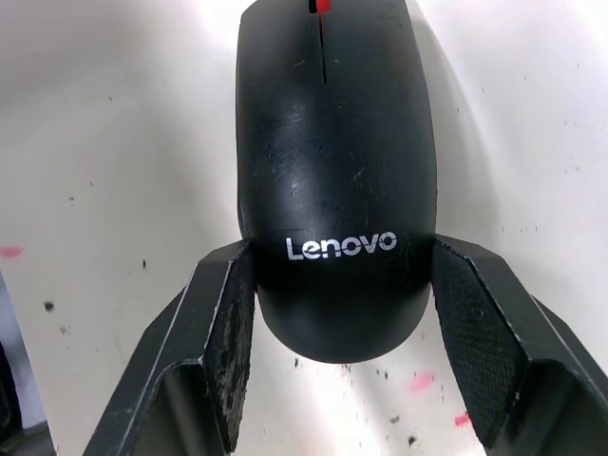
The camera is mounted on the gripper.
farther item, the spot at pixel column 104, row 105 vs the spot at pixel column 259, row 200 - the spot at pixel column 104, row 105
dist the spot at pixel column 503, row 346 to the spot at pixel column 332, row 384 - 7 centimeters
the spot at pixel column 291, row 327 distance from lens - 9 centimeters
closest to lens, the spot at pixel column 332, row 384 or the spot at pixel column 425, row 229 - the spot at pixel column 425, row 229
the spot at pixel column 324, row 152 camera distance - 9 centimeters
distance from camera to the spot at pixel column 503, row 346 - 6 centimeters
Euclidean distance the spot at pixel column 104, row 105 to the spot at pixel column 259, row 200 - 8 centimeters
